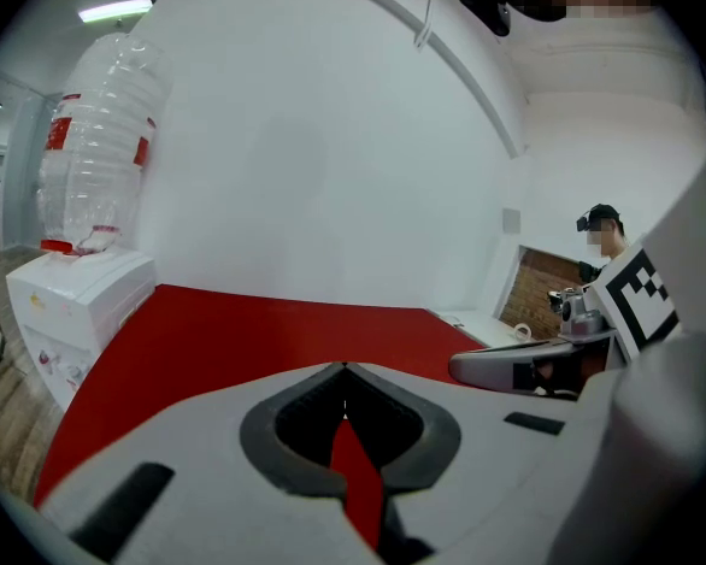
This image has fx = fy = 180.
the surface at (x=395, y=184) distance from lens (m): 0.66
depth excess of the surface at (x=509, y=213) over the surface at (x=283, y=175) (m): 0.78
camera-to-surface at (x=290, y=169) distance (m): 0.46
